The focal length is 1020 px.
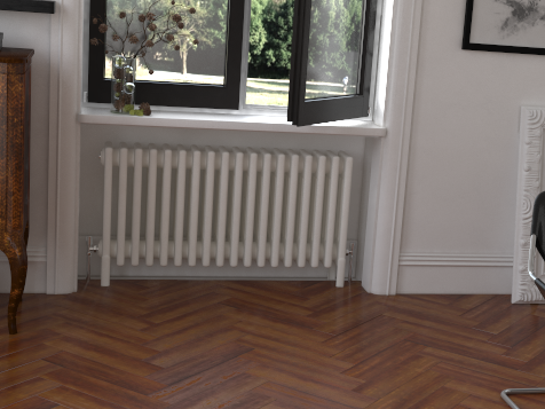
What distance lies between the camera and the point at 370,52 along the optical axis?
5.41m

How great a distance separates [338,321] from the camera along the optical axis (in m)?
4.97

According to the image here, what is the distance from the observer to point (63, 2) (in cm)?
487

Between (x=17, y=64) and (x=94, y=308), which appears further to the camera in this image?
(x=94, y=308)

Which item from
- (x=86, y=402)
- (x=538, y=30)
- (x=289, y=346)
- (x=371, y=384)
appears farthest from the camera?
(x=538, y=30)

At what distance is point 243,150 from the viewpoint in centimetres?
558

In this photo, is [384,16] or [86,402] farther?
[384,16]

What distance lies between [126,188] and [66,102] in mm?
551

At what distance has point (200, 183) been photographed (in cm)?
558

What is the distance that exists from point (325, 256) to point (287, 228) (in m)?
0.26

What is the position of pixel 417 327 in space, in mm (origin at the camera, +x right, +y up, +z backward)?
(712, -603, -4948)

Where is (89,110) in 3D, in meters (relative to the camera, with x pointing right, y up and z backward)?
(-0.90, 0.47, -5.14)

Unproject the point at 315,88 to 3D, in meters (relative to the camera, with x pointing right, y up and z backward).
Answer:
(0.21, 0.57, -5.03)

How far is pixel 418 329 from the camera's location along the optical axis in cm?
492

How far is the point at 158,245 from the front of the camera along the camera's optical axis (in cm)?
541

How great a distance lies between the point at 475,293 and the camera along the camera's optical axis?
18.3ft

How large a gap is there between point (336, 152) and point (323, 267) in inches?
25.9

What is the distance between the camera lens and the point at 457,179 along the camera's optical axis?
5.42m

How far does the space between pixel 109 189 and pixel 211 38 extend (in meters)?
0.94

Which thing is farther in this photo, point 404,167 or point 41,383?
point 404,167

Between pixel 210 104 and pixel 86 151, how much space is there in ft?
2.29

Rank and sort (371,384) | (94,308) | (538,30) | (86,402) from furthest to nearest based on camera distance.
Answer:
1. (538,30)
2. (94,308)
3. (371,384)
4. (86,402)

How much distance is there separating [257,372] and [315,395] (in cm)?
32
